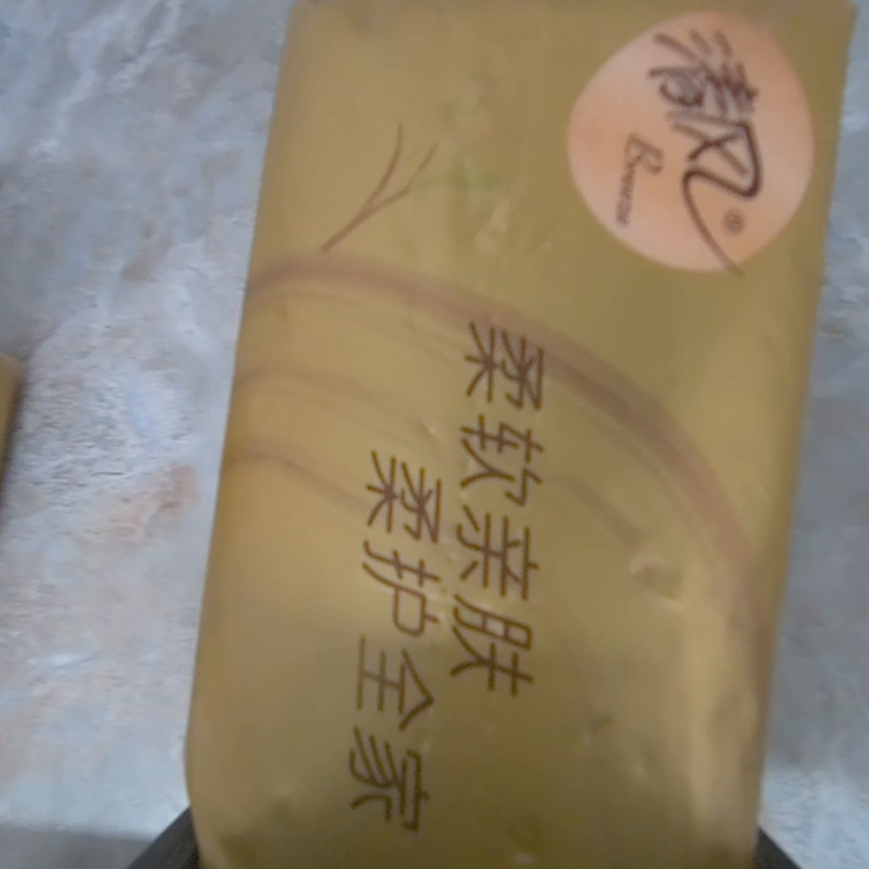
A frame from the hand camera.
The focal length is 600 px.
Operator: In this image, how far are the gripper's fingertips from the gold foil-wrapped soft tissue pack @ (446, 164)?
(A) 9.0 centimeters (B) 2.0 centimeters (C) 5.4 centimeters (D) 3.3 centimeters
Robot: (A)
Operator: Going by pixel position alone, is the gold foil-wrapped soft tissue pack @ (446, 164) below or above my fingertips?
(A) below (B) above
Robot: (B)
